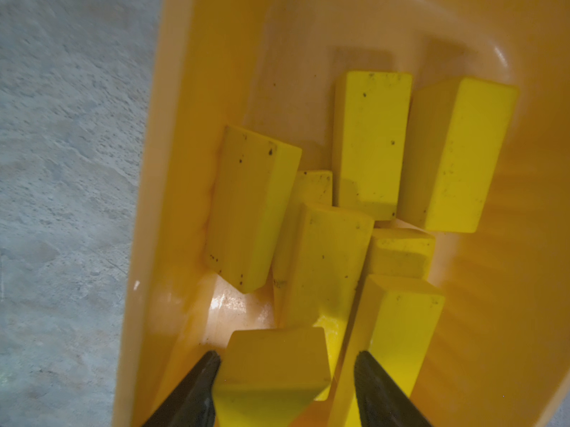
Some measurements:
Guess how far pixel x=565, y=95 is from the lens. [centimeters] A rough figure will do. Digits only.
10
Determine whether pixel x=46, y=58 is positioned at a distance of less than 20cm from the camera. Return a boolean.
True
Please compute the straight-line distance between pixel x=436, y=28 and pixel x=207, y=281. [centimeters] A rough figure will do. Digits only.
15
